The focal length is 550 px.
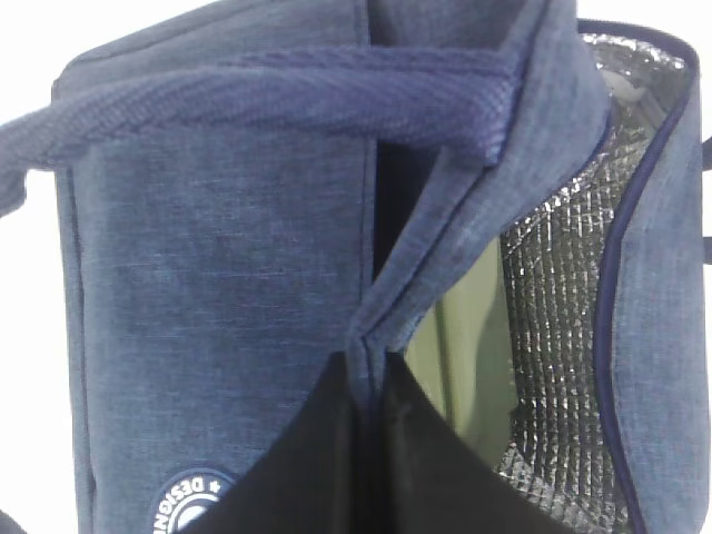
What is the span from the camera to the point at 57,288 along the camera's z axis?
239mm

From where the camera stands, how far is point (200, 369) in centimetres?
14.2

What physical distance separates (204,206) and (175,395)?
1.96 inches

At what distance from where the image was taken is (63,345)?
0.237 meters

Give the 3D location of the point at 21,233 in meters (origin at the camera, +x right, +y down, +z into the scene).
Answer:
(-0.143, -0.007, 0.237)

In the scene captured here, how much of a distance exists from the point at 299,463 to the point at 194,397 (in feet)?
0.242

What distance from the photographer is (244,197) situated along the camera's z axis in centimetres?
13.8

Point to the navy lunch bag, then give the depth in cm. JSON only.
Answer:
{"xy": [223, 278], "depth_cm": 14.1}

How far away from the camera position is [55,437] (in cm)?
23.3

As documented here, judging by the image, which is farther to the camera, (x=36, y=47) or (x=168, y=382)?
(x=36, y=47)

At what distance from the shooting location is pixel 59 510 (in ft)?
0.757

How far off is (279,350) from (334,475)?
64 millimetres

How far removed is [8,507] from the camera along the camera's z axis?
226mm

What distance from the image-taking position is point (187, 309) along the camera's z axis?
0.144 m

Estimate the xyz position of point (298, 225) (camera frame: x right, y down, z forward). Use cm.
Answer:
(-1.4, -0.6, 13.5)

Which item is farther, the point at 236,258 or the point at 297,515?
the point at 236,258

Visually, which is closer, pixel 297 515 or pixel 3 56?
pixel 297 515

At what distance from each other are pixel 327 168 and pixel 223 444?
73 millimetres

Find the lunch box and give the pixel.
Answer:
(463, 333)
